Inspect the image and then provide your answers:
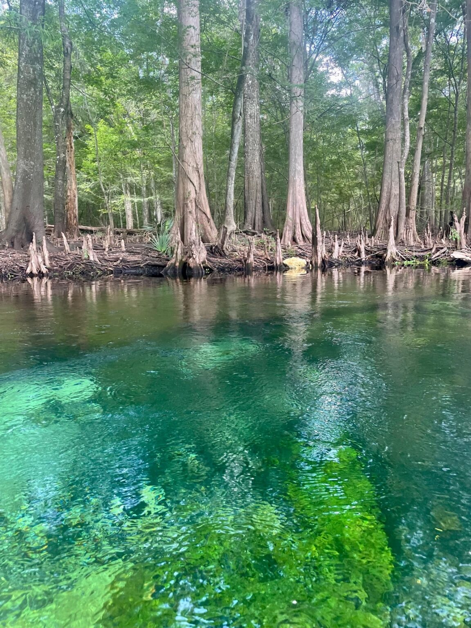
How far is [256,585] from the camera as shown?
3.80ft

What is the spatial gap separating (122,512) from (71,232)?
647 inches

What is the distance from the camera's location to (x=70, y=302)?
6621 mm

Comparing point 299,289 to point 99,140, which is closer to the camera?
point 299,289

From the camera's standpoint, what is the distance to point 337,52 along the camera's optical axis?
20.0m

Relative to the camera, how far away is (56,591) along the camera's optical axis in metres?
1.15

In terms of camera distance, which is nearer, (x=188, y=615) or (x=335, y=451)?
(x=188, y=615)

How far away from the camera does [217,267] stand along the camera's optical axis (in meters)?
11.6

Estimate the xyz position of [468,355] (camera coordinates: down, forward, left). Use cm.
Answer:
(34, 331, -193)

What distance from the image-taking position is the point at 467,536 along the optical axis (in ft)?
4.35

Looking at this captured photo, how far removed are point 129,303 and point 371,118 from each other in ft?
74.6

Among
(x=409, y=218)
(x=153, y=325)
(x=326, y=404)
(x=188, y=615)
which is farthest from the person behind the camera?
(x=409, y=218)

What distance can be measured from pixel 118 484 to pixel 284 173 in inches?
1087

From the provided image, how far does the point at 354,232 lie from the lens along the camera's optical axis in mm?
23844

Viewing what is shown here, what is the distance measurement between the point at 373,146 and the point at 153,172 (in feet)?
42.8

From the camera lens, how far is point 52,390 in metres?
2.80

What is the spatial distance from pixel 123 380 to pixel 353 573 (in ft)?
7.12

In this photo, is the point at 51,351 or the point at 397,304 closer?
the point at 51,351

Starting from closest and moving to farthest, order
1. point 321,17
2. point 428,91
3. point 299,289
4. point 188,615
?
point 188,615
point 299,289
point 321,17
point 428,91

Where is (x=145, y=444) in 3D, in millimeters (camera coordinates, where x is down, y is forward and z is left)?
(658, 2016, 452)

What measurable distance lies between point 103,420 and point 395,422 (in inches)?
64.7

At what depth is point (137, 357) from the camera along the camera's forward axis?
3549 millimetres

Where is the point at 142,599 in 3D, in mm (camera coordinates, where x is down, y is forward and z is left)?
(802, 1122, 262)
